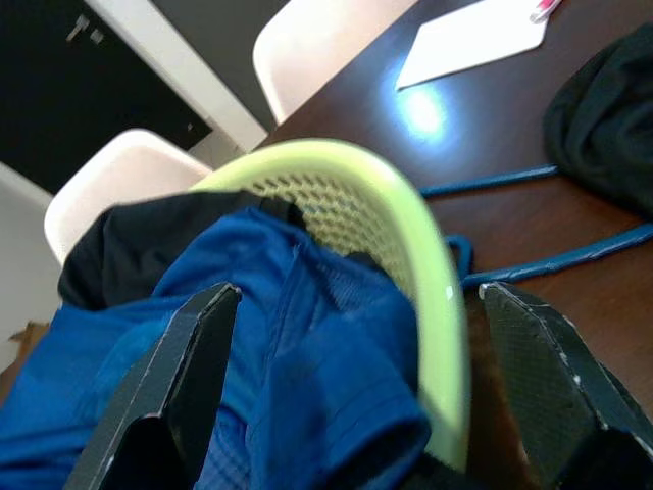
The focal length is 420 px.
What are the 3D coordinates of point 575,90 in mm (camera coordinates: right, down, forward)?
(158, -99, 266)

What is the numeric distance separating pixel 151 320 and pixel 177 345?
218 mm

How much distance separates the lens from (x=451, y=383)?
0.390 feet

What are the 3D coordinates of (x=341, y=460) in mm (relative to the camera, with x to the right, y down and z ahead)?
(3, 57, 109)

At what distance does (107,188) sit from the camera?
0.74 meters

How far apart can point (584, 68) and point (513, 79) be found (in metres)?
0.08

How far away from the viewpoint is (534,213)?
261 millimetres

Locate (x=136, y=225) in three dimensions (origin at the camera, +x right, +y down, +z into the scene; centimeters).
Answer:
(-14.7, -1.4, 31.4)

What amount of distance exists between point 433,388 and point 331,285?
113 millimetres

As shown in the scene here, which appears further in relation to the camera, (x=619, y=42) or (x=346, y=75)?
(x=346, y=75)

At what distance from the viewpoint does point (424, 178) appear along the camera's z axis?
337 millimetres

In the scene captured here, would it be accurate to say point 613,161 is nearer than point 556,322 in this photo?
No

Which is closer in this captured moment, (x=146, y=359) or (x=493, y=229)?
(x=146, y=359)

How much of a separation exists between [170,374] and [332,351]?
0.07 metres

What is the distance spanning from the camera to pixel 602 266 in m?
0.22

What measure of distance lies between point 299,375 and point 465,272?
15.7cm

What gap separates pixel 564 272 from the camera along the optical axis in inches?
8.99

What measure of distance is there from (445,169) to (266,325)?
0.19 metres

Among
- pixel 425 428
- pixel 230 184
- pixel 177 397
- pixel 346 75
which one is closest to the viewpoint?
pixel 177 397

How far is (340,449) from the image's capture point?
111 mm

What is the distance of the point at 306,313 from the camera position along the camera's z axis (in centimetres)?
21.0

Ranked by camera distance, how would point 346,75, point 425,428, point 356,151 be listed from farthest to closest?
point 346,75 → point 356,151 → point 425,428

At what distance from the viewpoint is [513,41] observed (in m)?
0.37
